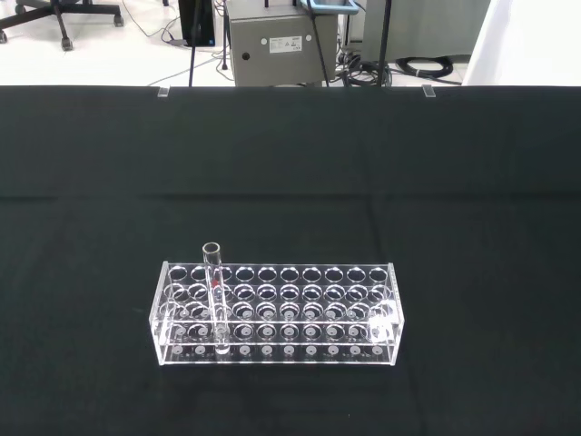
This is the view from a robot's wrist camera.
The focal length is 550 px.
What's the range from the camera to point (183, 144)? Roughly is fine.
91 centimetres
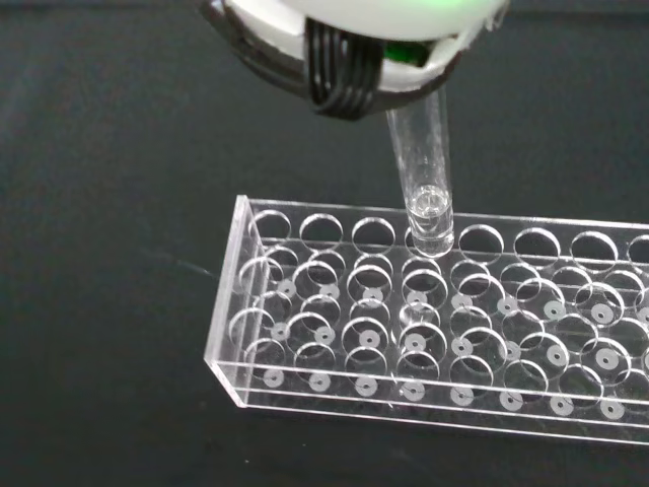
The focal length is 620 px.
What's the range from the camera to point (59, 95)? Roughly is fine.
43 centimetres
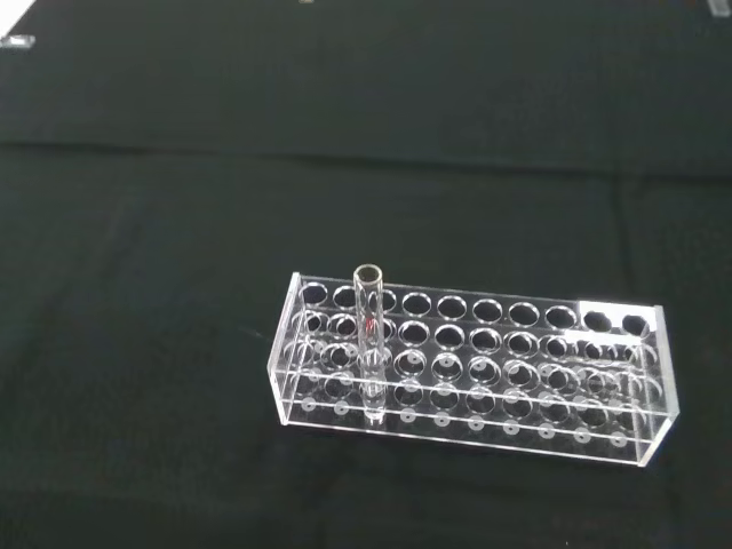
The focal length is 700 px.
What's the range from the camera to point (490, 174)? Roughly is fine.
67 centimetres
